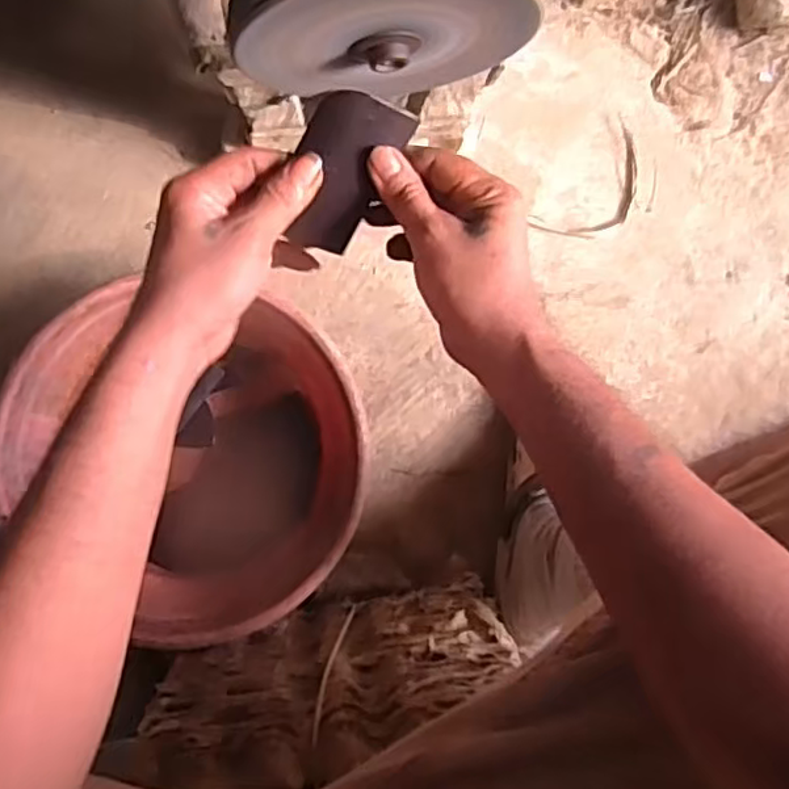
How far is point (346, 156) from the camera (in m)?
0.427
